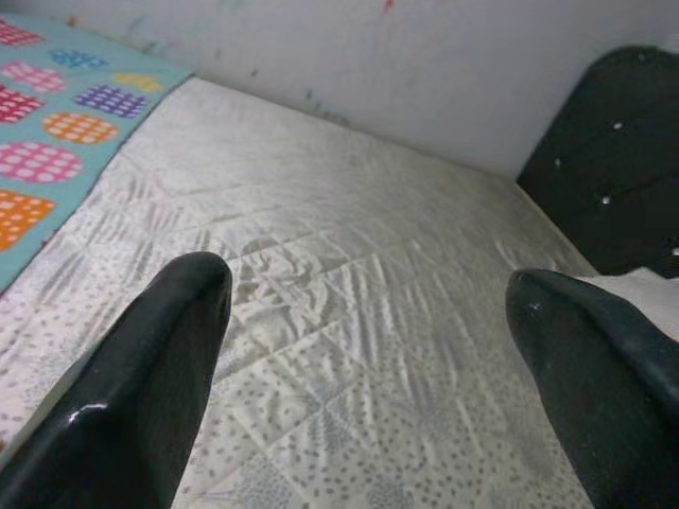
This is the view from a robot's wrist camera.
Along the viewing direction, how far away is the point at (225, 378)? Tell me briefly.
About 511 mm.
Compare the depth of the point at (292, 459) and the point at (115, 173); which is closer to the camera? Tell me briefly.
Should be the point at (292, 459).
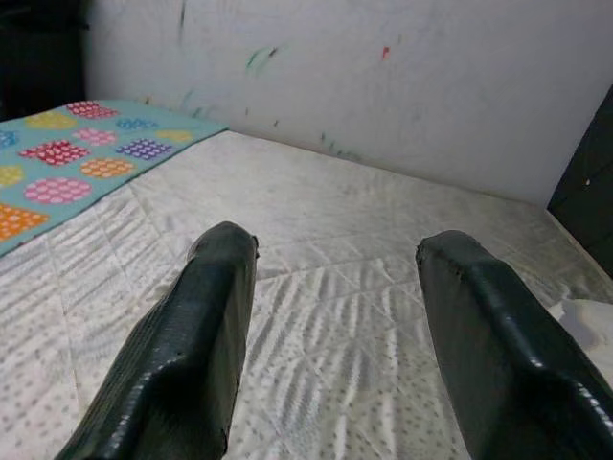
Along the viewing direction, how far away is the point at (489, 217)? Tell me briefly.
About 1198 mm.
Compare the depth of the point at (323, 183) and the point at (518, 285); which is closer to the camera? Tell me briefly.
Should be the point at (518, 285).
